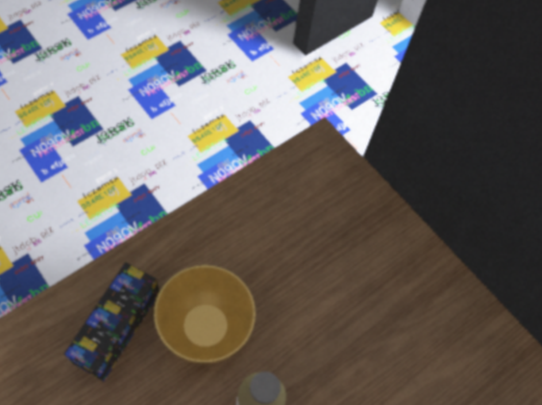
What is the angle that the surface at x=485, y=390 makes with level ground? approximately 0°
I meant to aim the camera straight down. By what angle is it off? approximately 28°
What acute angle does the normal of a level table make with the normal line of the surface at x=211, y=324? approximately 0°
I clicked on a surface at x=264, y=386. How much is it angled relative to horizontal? approximately 0°
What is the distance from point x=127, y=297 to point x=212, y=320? approximately 12 centimeters
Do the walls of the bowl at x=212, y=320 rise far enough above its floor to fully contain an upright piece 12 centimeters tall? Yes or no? no
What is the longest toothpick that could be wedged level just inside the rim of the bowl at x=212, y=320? approximately 12 centimeters
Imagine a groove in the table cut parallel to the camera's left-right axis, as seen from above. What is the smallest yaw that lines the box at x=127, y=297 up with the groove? approximately 63°
